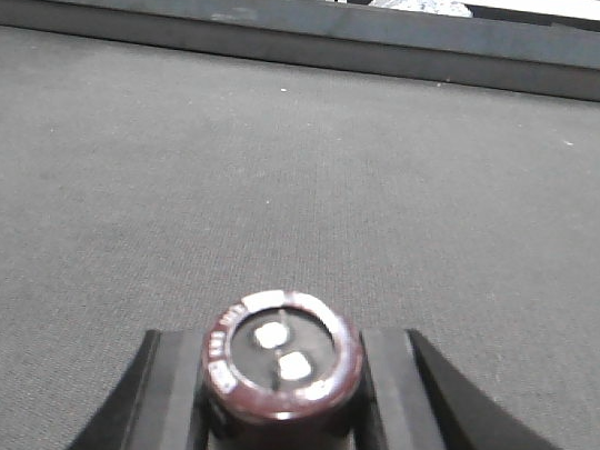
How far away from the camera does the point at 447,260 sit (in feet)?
1.27

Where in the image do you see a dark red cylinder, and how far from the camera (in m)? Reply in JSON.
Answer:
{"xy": [279, 356], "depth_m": 0.101}

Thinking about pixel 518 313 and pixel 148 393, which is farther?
pixel 518 313

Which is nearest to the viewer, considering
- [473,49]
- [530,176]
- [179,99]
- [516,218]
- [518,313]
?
[518,313]

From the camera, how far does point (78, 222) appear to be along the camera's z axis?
37.1cm

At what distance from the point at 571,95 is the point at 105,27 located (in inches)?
24.65

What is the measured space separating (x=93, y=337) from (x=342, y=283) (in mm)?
152

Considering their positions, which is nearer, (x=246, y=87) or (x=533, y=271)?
(x=533, y=271)

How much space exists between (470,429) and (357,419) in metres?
0.03

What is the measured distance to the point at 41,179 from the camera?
41.4cm

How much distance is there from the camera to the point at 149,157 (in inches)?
18.70

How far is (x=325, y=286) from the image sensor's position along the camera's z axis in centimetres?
34.8

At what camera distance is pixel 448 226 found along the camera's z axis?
1.413 feet

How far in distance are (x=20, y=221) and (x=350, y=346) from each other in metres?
0.33

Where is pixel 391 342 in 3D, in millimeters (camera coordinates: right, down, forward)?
(18, 23, 107)

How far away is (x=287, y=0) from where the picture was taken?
720 mm

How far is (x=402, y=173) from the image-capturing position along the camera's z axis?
0.51m

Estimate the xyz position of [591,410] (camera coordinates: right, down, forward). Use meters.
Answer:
(0.144, 0.092, 0.280)
